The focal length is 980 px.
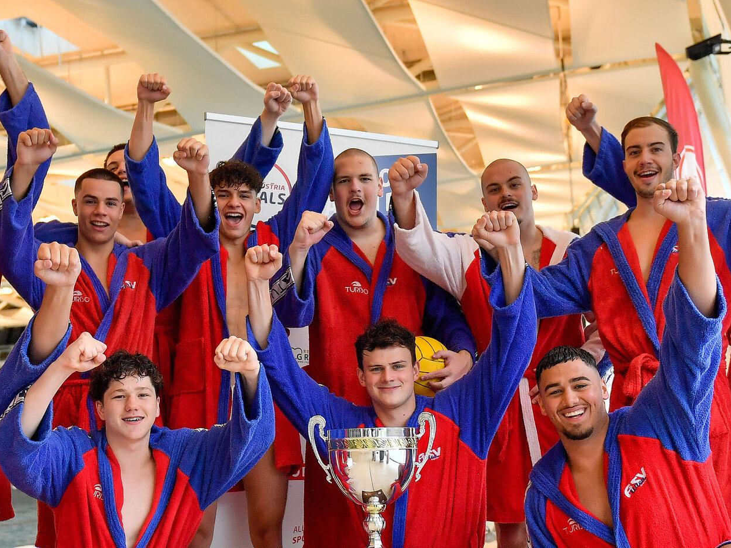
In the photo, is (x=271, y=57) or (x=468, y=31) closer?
(x=468, y=31)

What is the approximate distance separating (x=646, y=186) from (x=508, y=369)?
0.97 m

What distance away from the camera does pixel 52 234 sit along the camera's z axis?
4626 mm

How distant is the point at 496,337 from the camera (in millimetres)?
3678

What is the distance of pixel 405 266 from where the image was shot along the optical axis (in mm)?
4372

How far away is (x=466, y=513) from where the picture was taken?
3.64 m

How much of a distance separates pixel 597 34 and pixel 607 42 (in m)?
0.25

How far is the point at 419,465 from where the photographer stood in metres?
3.35

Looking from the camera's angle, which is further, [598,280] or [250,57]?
[250,57]

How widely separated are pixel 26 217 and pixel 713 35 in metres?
8.71

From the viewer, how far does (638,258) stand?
389cm

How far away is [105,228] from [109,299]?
1.08 ft

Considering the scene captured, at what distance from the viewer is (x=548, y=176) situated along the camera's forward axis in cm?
2065

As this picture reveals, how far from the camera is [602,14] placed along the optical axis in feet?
37.9

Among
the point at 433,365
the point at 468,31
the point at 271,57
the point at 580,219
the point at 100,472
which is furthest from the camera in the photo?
the point at 580,219

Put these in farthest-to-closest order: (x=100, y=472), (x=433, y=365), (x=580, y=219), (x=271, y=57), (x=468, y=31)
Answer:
1. (x=580, y=219)
2. (x=271, y=57)
3. (x=468, y=31)
4. (x=433, y=365)
5. (x=100, y=472)

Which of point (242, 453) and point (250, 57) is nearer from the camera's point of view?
point (242, 453)

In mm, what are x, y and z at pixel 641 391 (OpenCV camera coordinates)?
(958, 409, 3478)

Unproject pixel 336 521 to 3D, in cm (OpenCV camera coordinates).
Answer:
(-12, 101, 399)

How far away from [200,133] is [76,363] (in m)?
12.4

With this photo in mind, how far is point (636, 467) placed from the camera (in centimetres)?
328

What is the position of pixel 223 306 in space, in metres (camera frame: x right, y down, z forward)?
(-0.62, 0.14, 4.25)

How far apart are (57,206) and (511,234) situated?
21.3 m
